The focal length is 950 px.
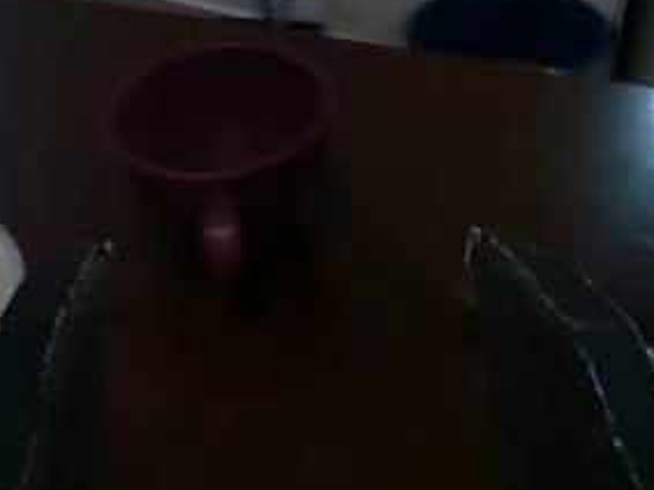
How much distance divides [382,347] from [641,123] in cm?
19.3

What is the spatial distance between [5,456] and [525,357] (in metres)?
0.050

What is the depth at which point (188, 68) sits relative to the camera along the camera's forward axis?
0.424 meters

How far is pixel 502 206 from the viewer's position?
0.441 meters

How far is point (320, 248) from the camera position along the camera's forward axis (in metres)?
0.424

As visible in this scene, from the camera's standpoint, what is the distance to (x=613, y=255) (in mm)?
416

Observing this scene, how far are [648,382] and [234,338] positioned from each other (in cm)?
31.0

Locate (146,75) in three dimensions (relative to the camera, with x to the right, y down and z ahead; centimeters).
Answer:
(-8.1, -7.6, 41.3)

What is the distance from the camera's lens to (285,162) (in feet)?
1.225

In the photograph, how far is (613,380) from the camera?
8.2cm

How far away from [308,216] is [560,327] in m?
0.355

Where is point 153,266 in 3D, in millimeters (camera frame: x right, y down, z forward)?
(-77, 10, 415)

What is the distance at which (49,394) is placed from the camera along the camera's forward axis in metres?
0.078

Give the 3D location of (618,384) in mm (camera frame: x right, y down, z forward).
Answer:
(23, 11, 82)

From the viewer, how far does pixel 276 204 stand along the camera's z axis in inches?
15.38

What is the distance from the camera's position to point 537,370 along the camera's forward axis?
0.093m
